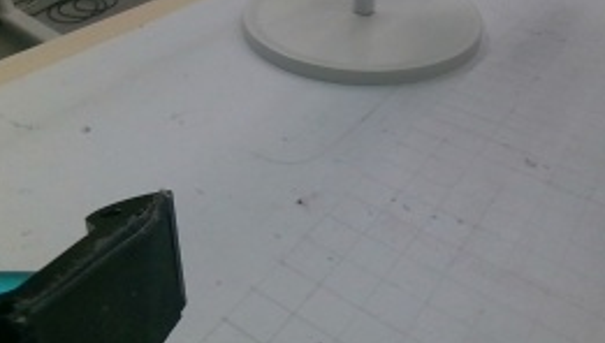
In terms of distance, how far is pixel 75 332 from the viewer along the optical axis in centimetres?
6.6

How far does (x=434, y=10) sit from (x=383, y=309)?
318mm

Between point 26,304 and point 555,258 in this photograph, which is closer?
point 26,304

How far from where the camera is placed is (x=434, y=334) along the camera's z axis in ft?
0.696

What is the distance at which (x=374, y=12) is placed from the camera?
443 millimetres

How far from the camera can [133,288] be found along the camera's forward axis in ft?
0.256

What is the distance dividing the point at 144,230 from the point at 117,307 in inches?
0.48

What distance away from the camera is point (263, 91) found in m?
0.378

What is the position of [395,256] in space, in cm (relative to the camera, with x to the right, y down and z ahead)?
(4.7, 4.3, 24.9)

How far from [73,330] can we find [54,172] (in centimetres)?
27.0

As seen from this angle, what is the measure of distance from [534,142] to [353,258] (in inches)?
6.35

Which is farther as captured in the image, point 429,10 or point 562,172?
point 429,10

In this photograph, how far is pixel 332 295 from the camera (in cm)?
23.2

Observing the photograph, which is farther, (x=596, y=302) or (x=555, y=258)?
(x=555, y=258)

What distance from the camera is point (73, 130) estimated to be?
1.124 feet

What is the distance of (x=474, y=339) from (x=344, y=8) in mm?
329

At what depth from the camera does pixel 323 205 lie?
0.280m

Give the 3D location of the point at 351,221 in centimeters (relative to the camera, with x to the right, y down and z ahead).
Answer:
(2.7, 2.7, 26.9)

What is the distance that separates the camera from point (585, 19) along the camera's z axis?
48.6cm

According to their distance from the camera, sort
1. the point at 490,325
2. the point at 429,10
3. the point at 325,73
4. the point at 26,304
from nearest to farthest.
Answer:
the point at 26,304 < the point at 490,325 < the point at 325,73 < the point at 429,10

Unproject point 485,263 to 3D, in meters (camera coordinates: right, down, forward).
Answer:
(0.093, 0.046, 0.243)

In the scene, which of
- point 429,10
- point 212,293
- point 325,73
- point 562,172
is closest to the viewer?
point 212,293

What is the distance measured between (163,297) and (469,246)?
19.9cm
